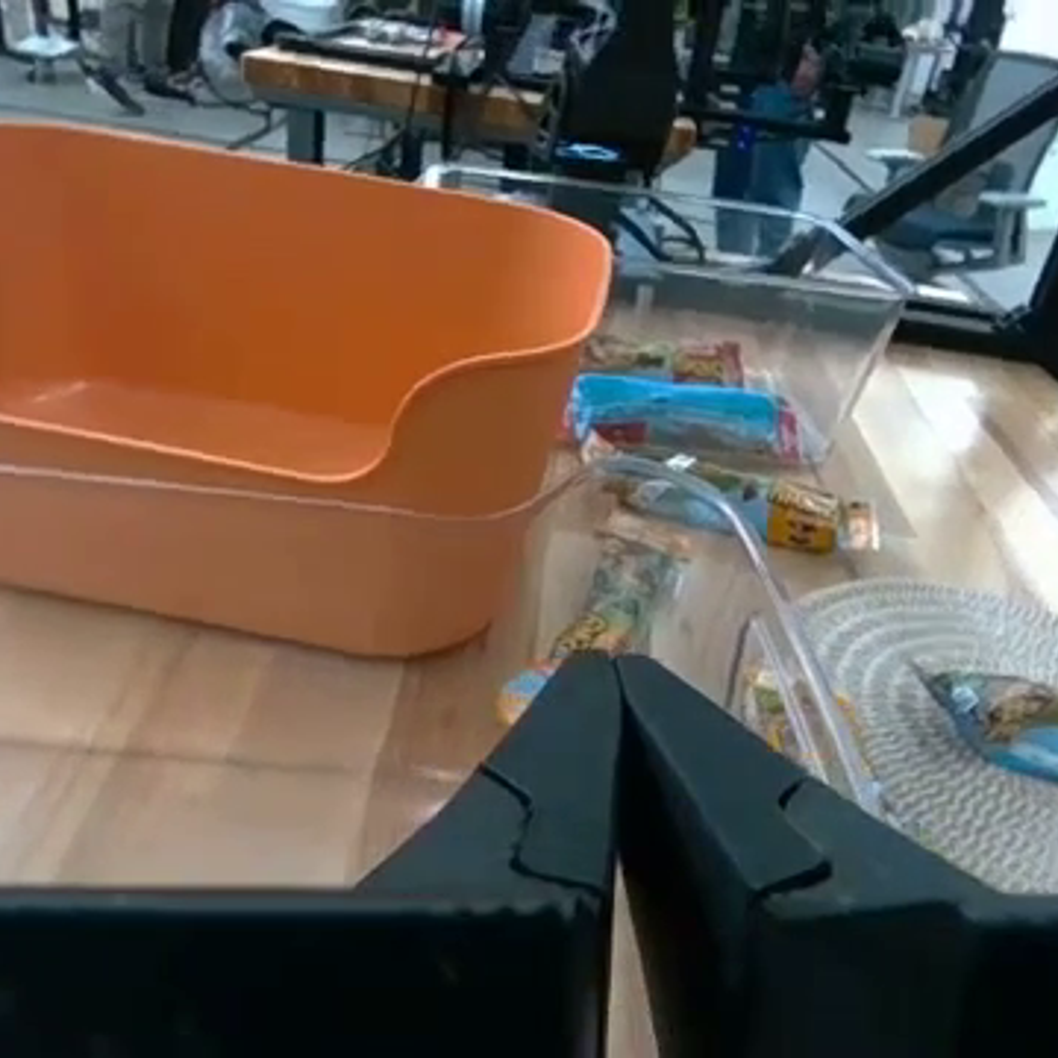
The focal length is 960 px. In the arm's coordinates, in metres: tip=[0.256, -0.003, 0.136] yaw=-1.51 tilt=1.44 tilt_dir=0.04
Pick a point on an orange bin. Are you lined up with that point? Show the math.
Orange bin: at (151, 383)
Going straight down, the gripper lands: below the image
Gap right in the image ≈ -0.185 m
Gap up in the image ≈ 0.351 m
Image right, in the arm's axes = (cos(yaw), sin(yaw)) = (cos(-1.51), sin(-1.51)) = (0.061, -0.998)
Image up, in the arm's axes = (-sin(yaw), cos(yaw)) = (0.998, 0.061)
Move = gap right × image right + gap up × image up = -0.185 × (0.061, -0.998) + 0.351 × (0.998, 0.061) = (0.339, 0.206) m
Target = tip + move = (0.256, -0.003) + (0.339, 0.206) = (0.595, 0.203) m
Length of the move = √(0.339² + 0.206²) = 0.397 m
Lined up (within 0.02 m)? 0.397 ≥ 0.02, so no
